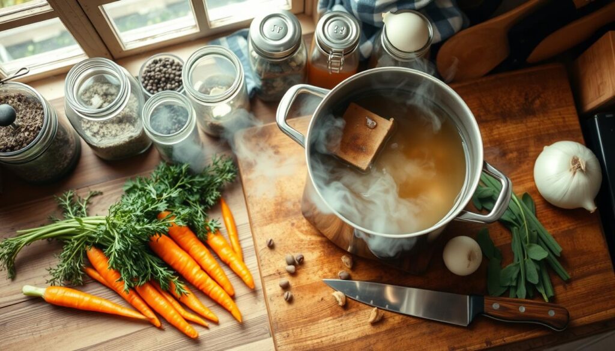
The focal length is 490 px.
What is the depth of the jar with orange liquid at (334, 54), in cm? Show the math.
Edges: (340, 11), (329, 89)
Real size ≈ 16.8 cm
Apparent size = √((340 - 329)² + (89 - 11)²) = 79 px
Distance = focal length × real size / apparent size = 490 × 16.8 / 79 = 104.2 cm
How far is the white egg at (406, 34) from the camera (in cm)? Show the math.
Edges: (385, 32), (430, 32)
Real size ≈ 9.4 cm
Apparent size = 430 - 385 = 45 px
Distance = focal length × real size / apparent size = 490 × 9.4 / 45 = 102.4 cm
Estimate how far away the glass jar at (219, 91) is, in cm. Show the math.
Edges: (215, 45), (215, 137)
Real size ≈ 21.6 cm
Apparent size = 137 - 45 = 92 px
Distance = focal length × real size / apparent size = 490 × 21.6 / 92 = 115.0 cm
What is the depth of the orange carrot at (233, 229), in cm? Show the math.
Edges: (222, 197), (240, 259)
Real size ≈ 15.3 cm
Apparent size = √((240 - 222)² + (259 - 197)²) = 65 px
Distance = focal length × real size / apparent size = 490 × 15.3 / 65 = 115.3 cm
